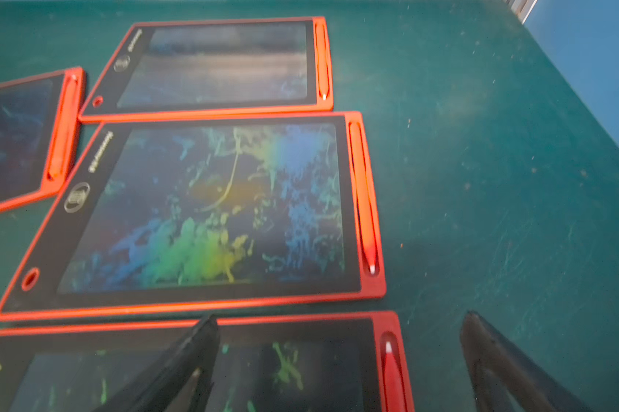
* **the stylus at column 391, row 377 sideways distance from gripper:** right: 26 millimetres
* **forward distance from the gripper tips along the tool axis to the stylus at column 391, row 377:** 16 millimetres
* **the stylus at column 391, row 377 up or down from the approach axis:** down
